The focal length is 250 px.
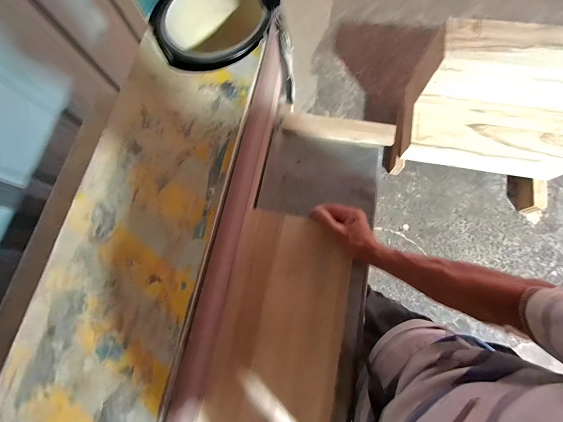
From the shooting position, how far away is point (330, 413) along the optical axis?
42.0 centimetres

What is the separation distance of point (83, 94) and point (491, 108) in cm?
169.2

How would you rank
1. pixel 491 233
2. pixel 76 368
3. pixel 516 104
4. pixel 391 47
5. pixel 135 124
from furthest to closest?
1. pixel 391 47
2. pixel 491 233
3. pixel 516 104
4. pixel 135 124
5. pixel 76 368

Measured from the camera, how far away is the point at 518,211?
1228 millimetres

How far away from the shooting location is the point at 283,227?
1.643ft

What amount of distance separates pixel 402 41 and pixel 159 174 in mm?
1521

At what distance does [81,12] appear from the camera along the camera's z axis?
844 millimetres

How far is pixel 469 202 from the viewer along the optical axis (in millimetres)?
1285

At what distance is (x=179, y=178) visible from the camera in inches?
14.50

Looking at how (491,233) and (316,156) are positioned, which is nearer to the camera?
(316,156)

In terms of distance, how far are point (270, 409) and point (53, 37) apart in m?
1.183

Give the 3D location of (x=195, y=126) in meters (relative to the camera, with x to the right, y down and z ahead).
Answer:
(-0.134, -0.132, 0.390)

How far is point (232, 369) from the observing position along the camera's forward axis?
43.5 centimetres

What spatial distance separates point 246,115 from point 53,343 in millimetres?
409

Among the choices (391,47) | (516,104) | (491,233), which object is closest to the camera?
(516,104)

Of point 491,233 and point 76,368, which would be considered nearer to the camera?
point 76,368

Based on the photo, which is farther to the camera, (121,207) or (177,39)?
(177,39)

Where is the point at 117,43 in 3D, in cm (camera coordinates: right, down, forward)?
(-63.0, -64.0, 95.8)

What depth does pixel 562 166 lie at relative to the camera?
3.538ft

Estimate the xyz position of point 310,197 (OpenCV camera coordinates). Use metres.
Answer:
(0.065, -0.031, 0.563)

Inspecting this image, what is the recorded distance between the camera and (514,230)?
1220 millimetres

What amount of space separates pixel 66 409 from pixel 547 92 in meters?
1.642

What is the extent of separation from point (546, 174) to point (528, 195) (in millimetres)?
115
